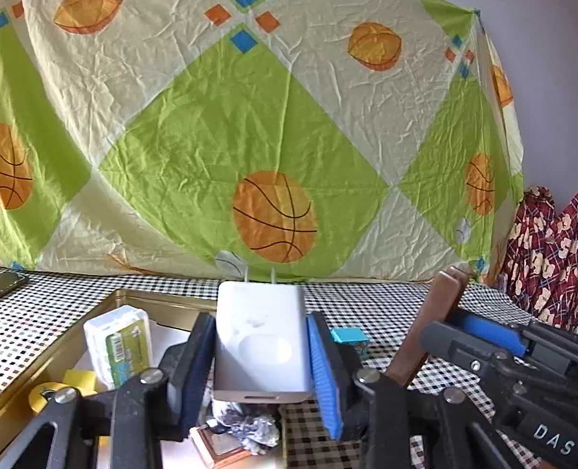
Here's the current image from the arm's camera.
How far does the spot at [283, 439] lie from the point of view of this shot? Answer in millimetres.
Around 143 millimetres.
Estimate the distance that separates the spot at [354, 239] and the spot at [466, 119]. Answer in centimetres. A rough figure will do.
Best guess: 44 centimetres.
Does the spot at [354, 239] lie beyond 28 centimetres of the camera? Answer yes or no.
Yes.
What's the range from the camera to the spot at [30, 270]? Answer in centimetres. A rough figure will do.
Looks like 39 centimetres.
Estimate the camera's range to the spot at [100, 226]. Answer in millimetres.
Maybe 431 millimetres.
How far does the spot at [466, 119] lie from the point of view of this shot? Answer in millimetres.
Roughly 598 millimetres from the viewpoint.
